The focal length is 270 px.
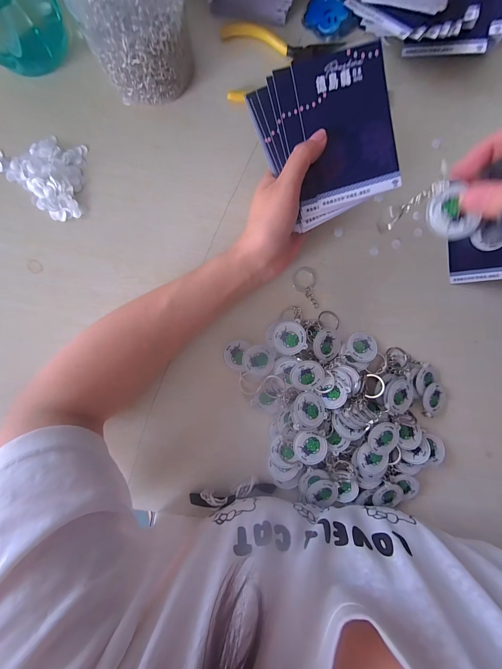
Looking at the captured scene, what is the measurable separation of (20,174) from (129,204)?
105mm

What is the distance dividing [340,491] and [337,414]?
0.291 feet

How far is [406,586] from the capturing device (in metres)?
0.19

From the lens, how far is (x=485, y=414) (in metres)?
0.31

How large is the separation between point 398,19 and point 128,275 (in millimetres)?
349

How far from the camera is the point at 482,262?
11.17 inches

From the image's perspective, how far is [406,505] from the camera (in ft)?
0.97

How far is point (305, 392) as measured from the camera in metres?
0.27

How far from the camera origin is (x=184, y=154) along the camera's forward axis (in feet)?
0.88

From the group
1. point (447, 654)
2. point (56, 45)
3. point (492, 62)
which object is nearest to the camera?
point (447, 654)

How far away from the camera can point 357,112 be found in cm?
21.7

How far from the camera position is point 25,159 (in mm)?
255

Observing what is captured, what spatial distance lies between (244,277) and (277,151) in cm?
10.5

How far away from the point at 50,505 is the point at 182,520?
14.0 centimetres

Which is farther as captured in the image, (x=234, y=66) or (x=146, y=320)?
(x=234, y=66)

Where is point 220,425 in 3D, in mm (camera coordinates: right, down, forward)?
(-34, 99, 291)

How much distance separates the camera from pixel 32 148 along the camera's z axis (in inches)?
10.03

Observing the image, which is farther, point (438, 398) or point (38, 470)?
point (438, 398)

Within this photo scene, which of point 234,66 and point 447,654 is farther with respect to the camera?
point 234,66

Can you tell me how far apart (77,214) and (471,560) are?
0.46 meters

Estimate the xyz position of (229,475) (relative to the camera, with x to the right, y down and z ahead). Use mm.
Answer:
(-23, 153, 288)

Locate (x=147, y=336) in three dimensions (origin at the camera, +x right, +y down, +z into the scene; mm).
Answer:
(-85, 2, 218)

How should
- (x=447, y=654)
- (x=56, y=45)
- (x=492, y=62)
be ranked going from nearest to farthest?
(x=447, y=654)
(x=56, y=45)
(x=492, y=62)
